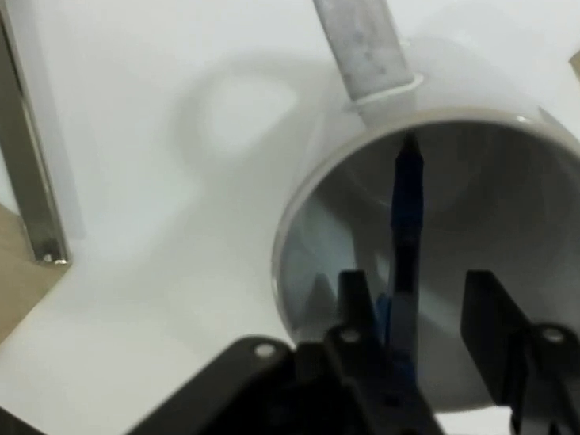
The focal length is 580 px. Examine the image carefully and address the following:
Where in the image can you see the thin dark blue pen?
(406, 191)

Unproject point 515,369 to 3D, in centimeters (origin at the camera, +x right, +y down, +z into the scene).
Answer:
(5.1, 3.5, 12.9)

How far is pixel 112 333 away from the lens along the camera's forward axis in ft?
1.052

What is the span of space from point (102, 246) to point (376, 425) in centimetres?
23.5

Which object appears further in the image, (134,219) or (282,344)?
(134,219)

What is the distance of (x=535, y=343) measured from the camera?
122 millimetres

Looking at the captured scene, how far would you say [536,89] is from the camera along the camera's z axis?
0.793 feet

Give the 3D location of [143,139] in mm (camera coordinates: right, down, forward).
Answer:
(-66, -35, 269)

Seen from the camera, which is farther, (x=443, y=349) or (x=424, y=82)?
(x=443, y=349)

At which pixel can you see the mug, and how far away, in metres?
[534, 196], 0.193 metres

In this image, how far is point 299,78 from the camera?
25.0 centimetres

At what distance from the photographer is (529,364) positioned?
116mm

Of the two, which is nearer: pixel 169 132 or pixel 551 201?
pixel 551 201

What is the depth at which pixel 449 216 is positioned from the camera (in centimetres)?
25.3

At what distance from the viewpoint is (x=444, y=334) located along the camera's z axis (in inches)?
7.49

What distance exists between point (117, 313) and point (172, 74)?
0.135 m

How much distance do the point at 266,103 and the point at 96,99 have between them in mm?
76

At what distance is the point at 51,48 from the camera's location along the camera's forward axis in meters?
0.254

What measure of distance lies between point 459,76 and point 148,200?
0.560 feet
